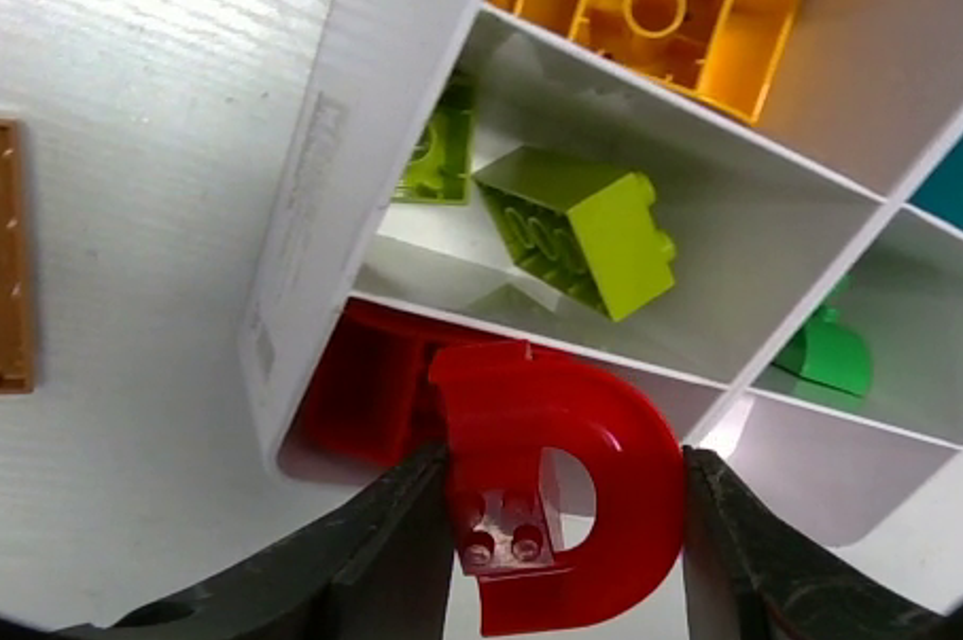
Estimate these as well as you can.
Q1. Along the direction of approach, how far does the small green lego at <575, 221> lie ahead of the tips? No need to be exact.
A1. 0.07 meters.

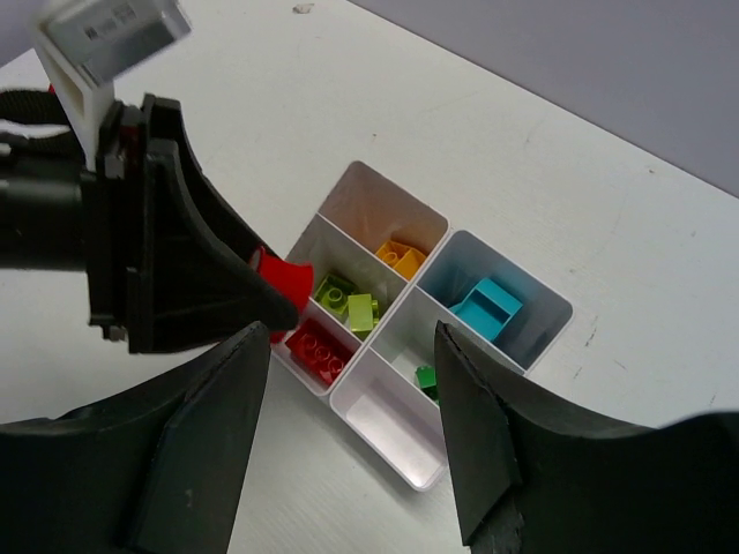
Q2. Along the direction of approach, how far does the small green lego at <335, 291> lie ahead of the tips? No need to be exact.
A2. 0.18 meters.

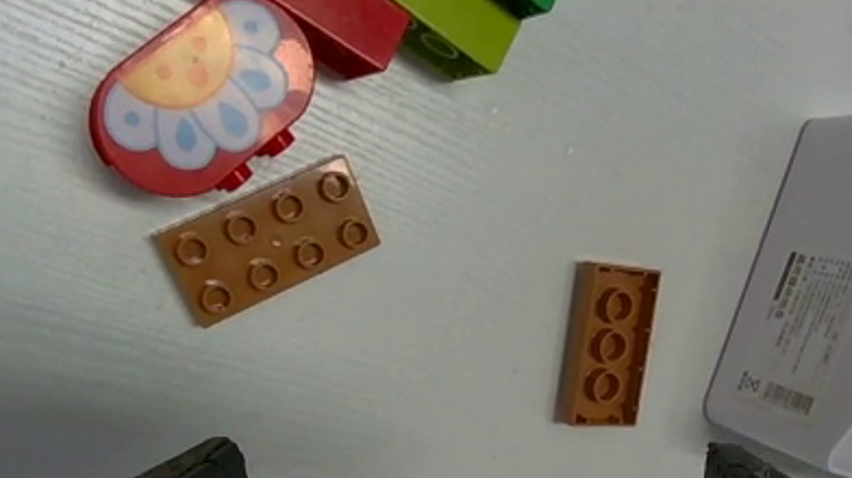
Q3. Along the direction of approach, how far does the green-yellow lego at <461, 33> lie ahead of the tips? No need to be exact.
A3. 0.16 meters.

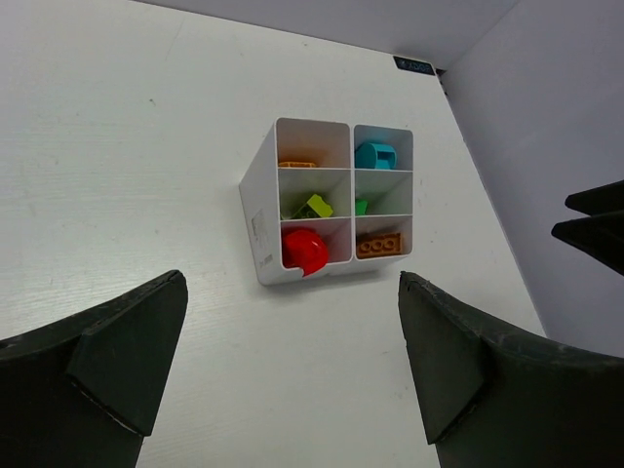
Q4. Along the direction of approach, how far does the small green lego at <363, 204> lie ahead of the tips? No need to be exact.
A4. 0.28 meters.

